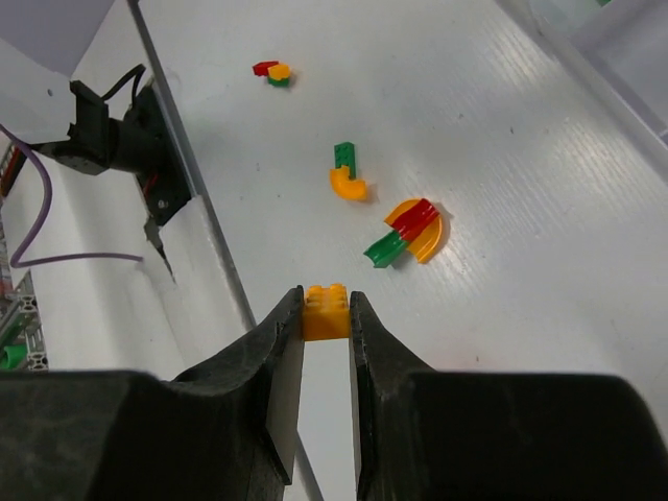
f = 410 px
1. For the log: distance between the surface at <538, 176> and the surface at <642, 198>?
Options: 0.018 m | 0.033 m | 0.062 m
0.062 m
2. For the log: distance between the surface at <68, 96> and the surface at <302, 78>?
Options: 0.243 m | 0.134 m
0.243 m
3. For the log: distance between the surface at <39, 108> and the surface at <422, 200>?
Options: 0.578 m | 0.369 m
0.369 m
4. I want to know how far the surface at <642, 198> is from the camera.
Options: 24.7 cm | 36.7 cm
24.7 cm
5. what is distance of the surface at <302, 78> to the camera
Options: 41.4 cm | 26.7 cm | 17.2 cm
41.4 cm
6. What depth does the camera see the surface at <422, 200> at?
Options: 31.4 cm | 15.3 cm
31.4 cm
